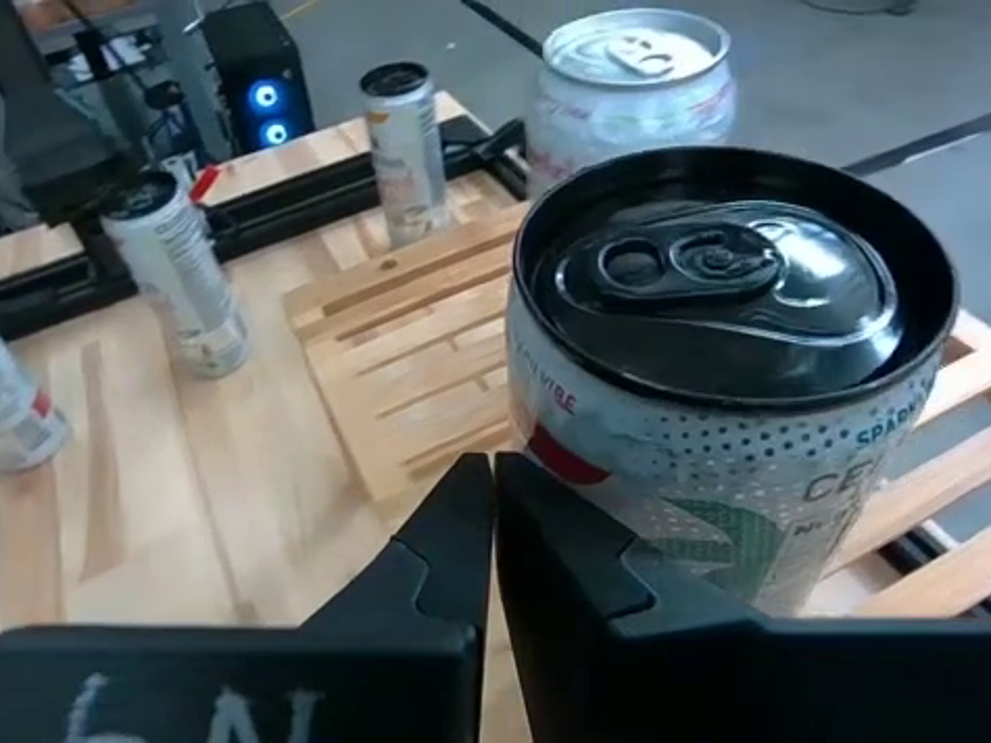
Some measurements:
Query: How long is the silver can at column 157, row 230 in actual size in cm?
Result: 15.7 centimeters
Query: Please check if the silver can at column 157, row 230's width goes beyond 4 centimeters.
Result: Yes
Query: The silver can at column 157, row 230 and the tall can at column 731, row 305: which is further from the camera?
Result: The silver can
